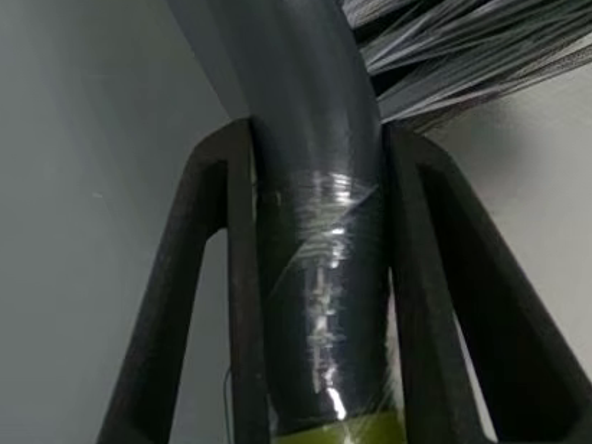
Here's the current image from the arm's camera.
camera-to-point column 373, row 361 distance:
11.4 centimetres.
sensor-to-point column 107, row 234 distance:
21.3 centimetres.
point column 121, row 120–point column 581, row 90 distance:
10.2 centimetres.
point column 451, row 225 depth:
11.2 centimetres.
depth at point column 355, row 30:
13.3 centimetres.
